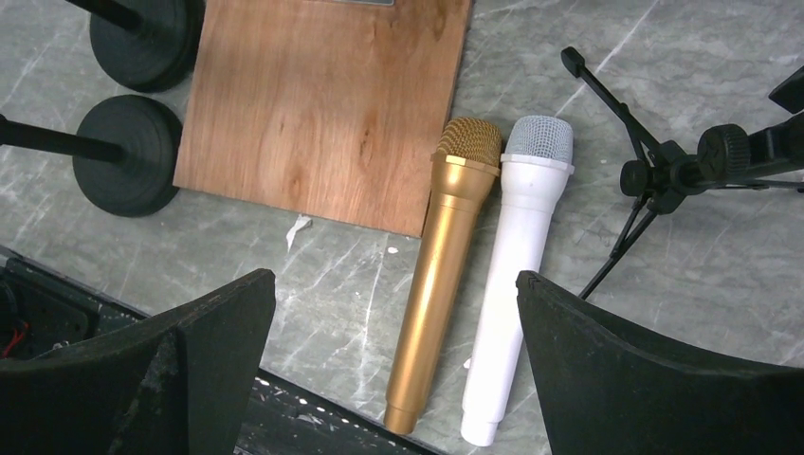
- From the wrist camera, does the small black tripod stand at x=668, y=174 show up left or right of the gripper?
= right
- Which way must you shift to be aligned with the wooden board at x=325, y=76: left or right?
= left
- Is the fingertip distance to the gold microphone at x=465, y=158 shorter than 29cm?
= yep
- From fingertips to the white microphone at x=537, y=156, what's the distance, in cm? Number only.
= 15.8
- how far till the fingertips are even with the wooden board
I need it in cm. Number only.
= 22.1
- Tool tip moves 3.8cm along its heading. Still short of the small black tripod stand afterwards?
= yep
